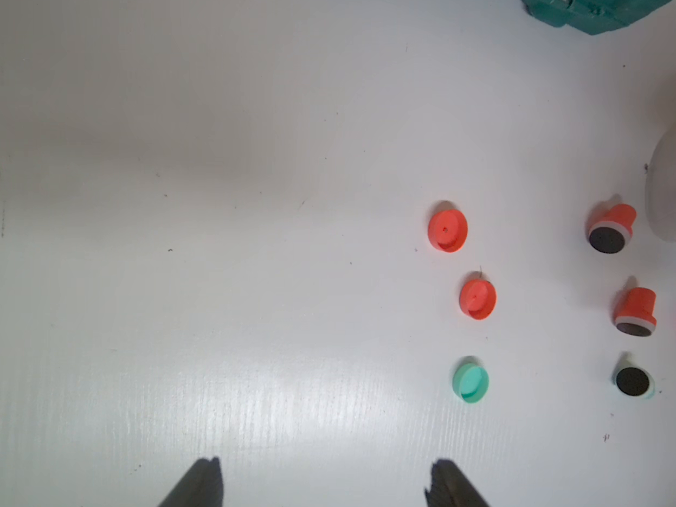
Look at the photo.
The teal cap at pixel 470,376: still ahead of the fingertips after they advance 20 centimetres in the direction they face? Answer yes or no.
no
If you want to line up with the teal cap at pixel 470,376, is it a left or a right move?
right
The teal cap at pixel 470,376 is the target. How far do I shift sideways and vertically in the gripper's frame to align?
right 10.5 centimetres, down 9.5 centimetres
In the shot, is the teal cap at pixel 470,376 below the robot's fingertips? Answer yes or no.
no
